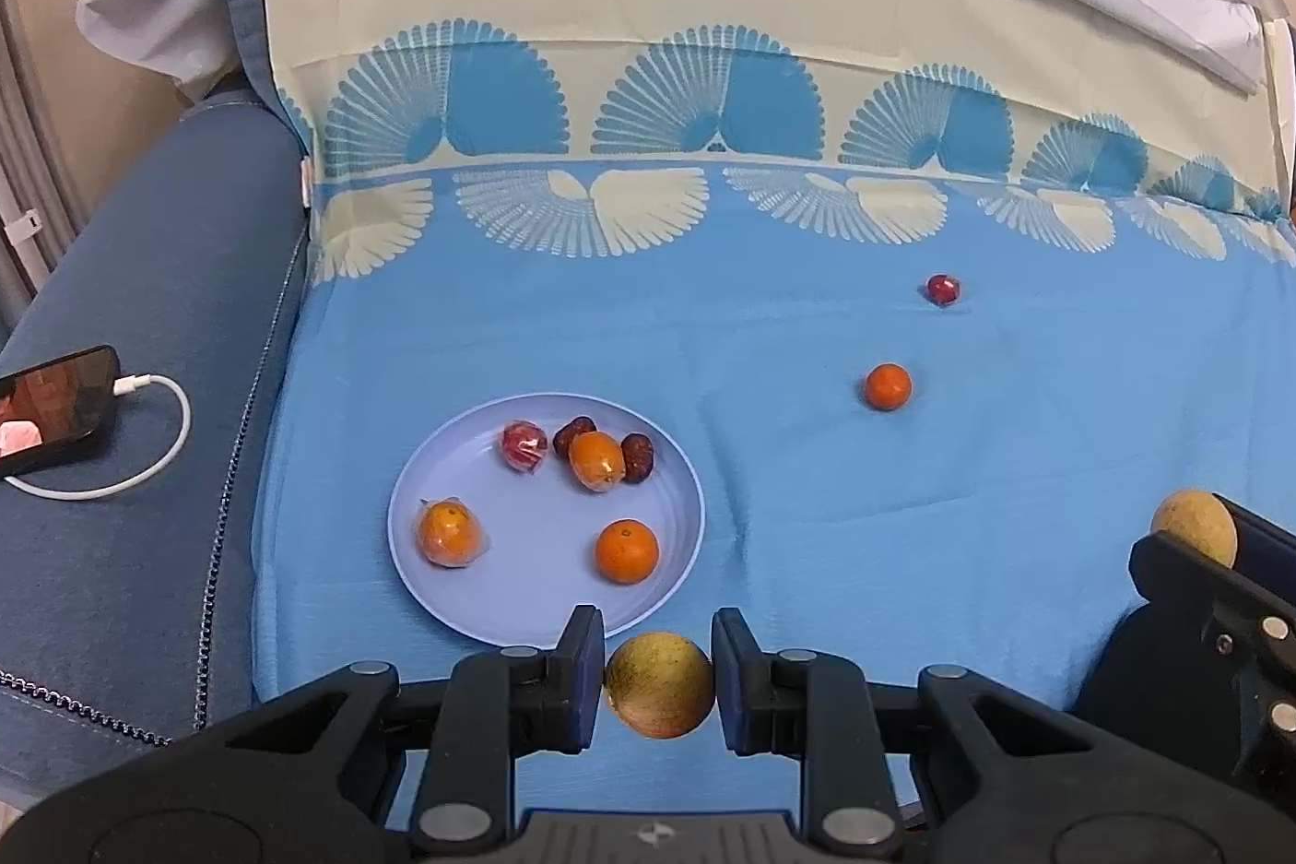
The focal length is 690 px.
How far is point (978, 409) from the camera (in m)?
0.54
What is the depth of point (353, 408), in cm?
49.9
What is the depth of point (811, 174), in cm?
77.2
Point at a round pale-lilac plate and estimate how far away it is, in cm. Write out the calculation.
Pixel: (422, 569)
Opposite edges: (387, 520), (703, 520)
Size in pixels = 703 − 387 = 316 px
Actual size ≈ 20.3 cm
Distance from the camera = focal length × actual size / size in pixels = 690 × 20.3 / 316 = 44.3 cm
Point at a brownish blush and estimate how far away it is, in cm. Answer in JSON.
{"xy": [659, 684], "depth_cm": 12.8}
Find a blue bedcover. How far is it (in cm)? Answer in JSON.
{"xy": [866, 541], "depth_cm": 45.2}
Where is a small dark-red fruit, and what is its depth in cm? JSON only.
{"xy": [942, 289], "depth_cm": 62.0}
